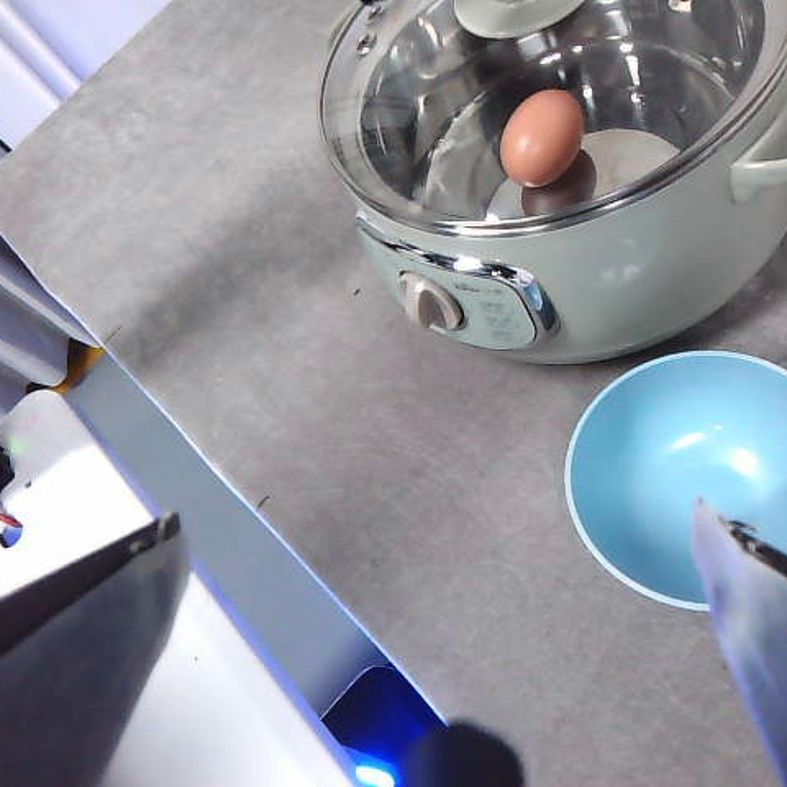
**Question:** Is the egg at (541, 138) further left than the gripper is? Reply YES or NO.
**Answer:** NO

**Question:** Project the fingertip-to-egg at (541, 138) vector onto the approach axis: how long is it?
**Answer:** 31.2 cm

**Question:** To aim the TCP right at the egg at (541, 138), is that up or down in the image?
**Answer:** Up

